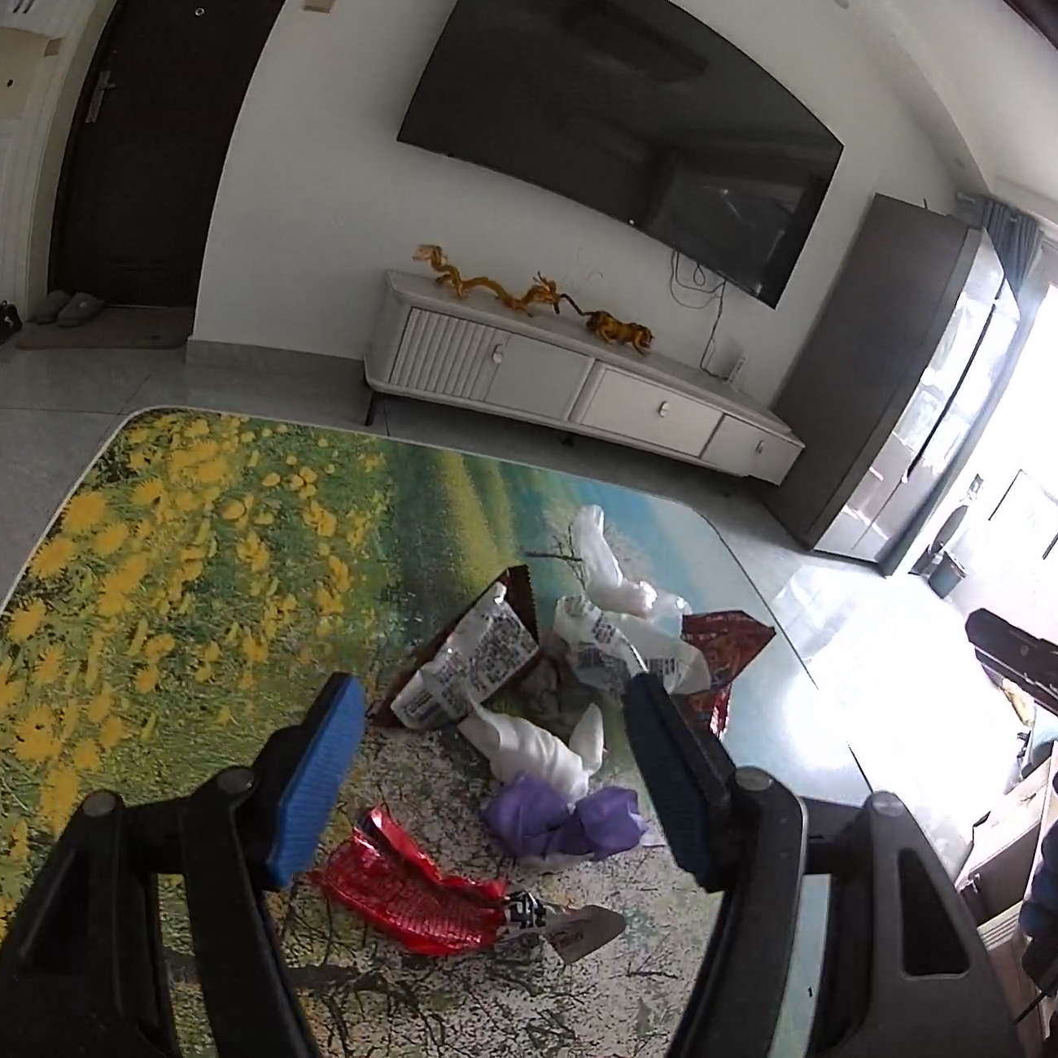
- the white printed wrapper at (490, 644) real-world length: 75 mm
- est. distance the red snack bag at (729, 637) to the white printed wrapper at (490, 644): 148 mm
- the red wrapper at (381, 876) depth value: 149 mm
- the white printed wrapper at (490, 644) distance to camera: 240 mm
